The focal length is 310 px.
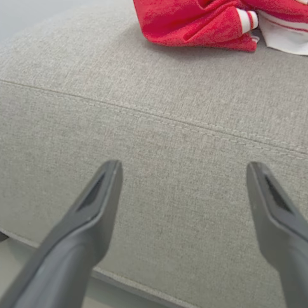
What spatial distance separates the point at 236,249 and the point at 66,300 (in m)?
0.22

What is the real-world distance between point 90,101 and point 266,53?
0.580 ft

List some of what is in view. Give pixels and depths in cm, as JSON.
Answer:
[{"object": "seat", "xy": [212, 113], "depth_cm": 25.6}]

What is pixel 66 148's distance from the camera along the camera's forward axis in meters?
0.29

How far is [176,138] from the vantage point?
0.842ft

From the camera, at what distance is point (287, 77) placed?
0.27m

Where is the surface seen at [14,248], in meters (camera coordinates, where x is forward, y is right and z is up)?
(0.535, -0.233, -0.158)

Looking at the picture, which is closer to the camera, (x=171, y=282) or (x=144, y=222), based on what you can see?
(x=144, y=222)

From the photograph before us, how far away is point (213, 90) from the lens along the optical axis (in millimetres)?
267

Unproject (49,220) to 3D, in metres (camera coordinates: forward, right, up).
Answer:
(0.357, -0.117, -0.075)

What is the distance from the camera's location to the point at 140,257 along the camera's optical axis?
323 mm

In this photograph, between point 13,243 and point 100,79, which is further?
point 13,243

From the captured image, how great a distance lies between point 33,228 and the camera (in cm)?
38.4

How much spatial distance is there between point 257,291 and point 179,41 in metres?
0.24

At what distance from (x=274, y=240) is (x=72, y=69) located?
274mm

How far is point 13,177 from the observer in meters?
0.34

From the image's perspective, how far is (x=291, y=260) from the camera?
0.222ft
